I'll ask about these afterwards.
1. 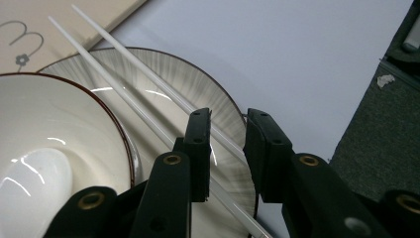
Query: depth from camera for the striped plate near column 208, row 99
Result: I'd estimate 6 inches.
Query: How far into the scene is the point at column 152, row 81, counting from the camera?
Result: 7 inches or so.
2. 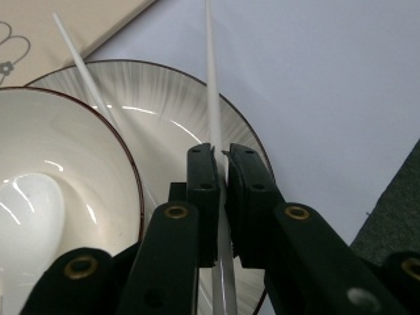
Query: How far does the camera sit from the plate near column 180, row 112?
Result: 7 inches or so.
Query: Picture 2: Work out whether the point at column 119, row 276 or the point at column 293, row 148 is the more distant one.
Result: The point at column 293, row 148.
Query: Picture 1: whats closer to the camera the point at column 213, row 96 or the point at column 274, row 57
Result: That would be the point at column 213, row 96.
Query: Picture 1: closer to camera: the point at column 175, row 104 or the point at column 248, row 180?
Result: The point at column 248, row 180, I think.
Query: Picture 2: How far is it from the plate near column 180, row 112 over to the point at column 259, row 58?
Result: The distance is about 3 inches.
